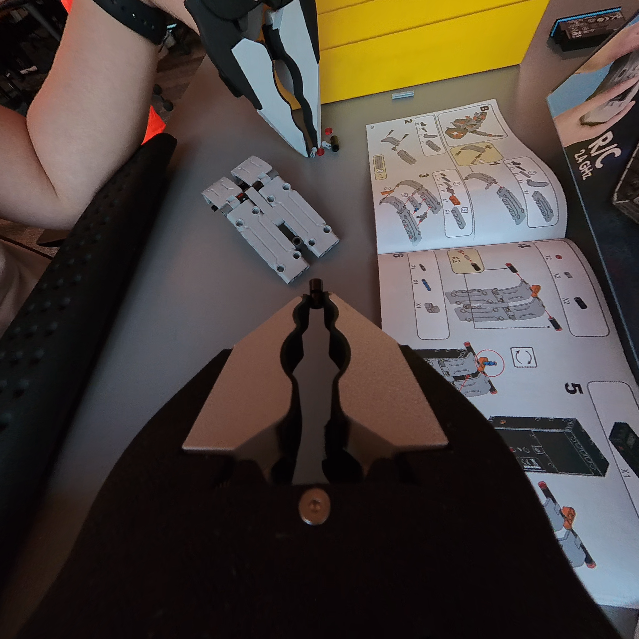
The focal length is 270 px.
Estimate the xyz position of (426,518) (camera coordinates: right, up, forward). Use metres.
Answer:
(0.019, -0.036, 0.048)

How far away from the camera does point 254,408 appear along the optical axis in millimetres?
74

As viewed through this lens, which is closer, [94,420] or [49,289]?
[94,420]

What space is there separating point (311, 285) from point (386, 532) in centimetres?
11.5

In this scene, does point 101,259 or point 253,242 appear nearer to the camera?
point 253,242

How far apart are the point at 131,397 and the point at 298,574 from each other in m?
0.197

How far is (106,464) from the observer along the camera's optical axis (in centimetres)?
17.1

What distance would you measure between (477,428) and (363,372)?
1.30 inches

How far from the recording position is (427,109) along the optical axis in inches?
10.99

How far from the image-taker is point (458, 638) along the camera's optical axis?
0.037m

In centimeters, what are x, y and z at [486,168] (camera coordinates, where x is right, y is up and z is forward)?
(12.9, 11.7, 20.7)

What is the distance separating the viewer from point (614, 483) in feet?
0.394

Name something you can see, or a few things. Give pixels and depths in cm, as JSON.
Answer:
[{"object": "black pin", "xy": [315, 290], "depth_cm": 14.4}, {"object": "grey panel block", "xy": [269, 218], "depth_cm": 21.0}]

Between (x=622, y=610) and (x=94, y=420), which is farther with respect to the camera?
(x=94, y=420)

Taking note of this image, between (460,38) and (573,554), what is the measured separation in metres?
0.405

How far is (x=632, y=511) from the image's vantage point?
0.378 feet

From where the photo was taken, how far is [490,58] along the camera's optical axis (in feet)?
0.910

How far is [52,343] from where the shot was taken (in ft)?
0.643
